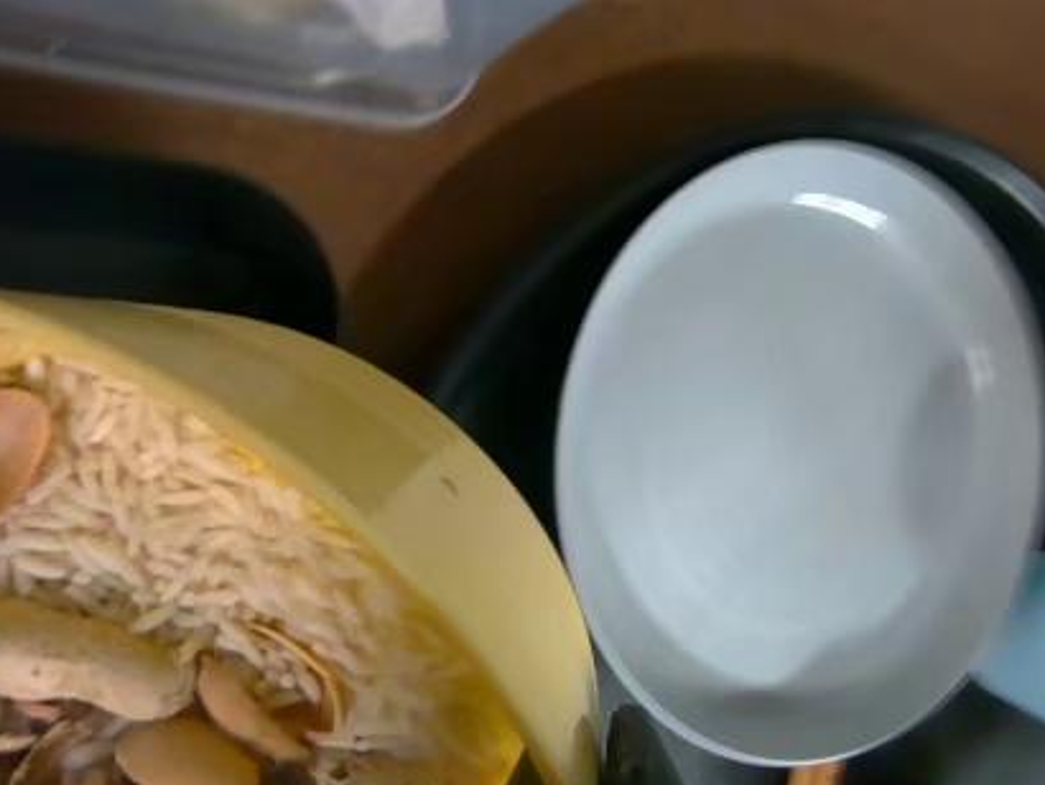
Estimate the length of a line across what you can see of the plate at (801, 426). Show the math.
Actual size ≈ 18.6 cm
Edge pixels: (802, 141), (802, 763)
Size in the image = 763 - 141 = 622 px
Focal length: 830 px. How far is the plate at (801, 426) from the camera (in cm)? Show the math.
Depth = focal length × actual size / size in the image = 830 × 18.6 / 622 = 24.8 cm
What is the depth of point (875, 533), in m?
0.291
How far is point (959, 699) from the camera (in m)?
0.328
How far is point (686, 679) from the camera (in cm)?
25.0
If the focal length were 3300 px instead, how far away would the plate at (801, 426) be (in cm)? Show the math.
Depth = focal length × actual size / size in the image = 3300 × 18.6 / 622 = 98.7 cm
